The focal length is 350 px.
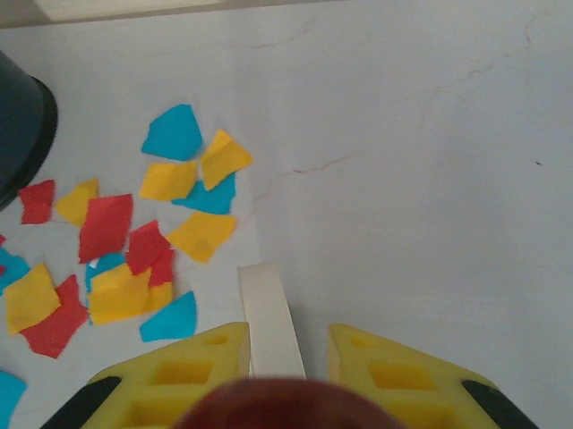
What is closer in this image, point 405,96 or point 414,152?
point 414,152

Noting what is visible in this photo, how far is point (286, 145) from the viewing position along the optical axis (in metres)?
0.33

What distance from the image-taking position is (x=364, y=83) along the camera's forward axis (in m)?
0.34

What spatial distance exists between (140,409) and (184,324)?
226 millimetres

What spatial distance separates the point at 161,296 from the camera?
11.25 inches

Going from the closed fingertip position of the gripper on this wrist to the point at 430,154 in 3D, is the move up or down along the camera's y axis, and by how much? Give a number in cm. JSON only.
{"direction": "up", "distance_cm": 8.5}

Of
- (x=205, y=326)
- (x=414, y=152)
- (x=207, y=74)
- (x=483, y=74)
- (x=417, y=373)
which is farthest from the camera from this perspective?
(x=207, y=74)

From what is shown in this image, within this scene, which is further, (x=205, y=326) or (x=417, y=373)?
(x=205, y=326)

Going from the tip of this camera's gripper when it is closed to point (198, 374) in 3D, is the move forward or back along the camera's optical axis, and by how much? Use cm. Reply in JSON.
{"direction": "back", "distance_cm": 2.1}

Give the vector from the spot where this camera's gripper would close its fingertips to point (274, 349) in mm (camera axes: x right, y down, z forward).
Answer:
(-6, 26, 61)

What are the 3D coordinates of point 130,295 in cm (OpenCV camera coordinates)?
(-12.8, 6.7, 29.0)

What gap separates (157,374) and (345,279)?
0.695ft

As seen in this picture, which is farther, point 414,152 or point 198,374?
point 414,152

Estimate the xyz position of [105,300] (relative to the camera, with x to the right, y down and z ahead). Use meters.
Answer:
(-0.150, 0.072, 0.293)

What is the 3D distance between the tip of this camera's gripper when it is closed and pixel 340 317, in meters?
0.17

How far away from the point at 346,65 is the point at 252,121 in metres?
0.11

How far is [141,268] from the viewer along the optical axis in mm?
299

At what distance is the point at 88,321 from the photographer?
289 mm

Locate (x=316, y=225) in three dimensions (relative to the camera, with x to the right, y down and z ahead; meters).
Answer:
(0.026, 0.009, 0.290)

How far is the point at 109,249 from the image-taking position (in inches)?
12.34

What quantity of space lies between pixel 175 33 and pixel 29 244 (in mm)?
290

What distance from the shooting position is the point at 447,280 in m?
0.25

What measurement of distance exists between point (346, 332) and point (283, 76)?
1.084 ft

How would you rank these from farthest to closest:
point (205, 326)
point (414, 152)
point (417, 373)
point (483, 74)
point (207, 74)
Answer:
point (207, 74) > point (483, 74) > point (414, 152) > point (205, 326) > point (417, 373)

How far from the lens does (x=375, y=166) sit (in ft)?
0.99

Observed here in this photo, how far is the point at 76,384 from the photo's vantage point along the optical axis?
0.882ft

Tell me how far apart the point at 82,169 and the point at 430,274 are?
1.129 feet
